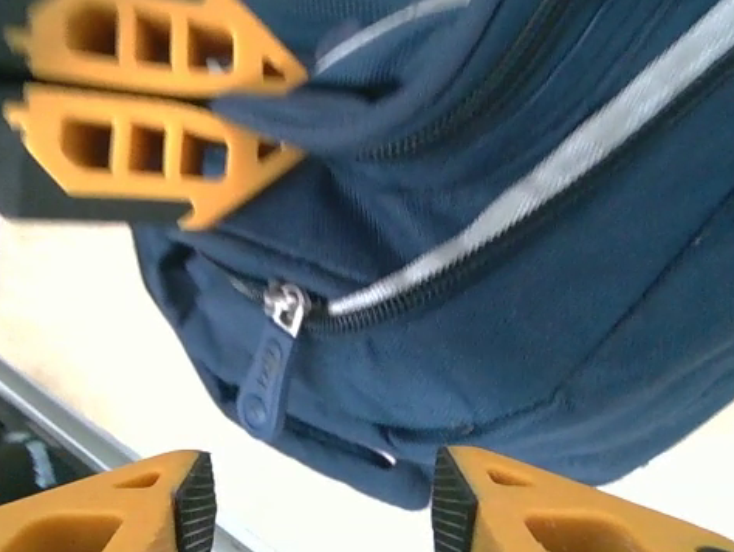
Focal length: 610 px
[request] Out of the point at (544, 498) and the point at (377, 255), which one is the farther away?
[reply] the point at (377, 255)
[request] Report the point-to-point distance between the point at (406, 239) and the point at (377, 255).
[reply] 0.007 m
[request] Along the viewing direction, how far away is the point at (144, 514)?
[reply] 0.069 m
[request] Checking: how far is the point at (513, 2) from my camera right now?
[reply] 0.105 m
[request] Looking at this photo, what's the depth of the point at (47, 334)?
[reply] 0.474 m
[request] Camera-to-point at (406, 239) range?
[reply] 0.126 m
